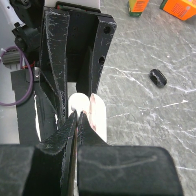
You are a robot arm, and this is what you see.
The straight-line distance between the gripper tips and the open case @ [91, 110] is 1 inch.
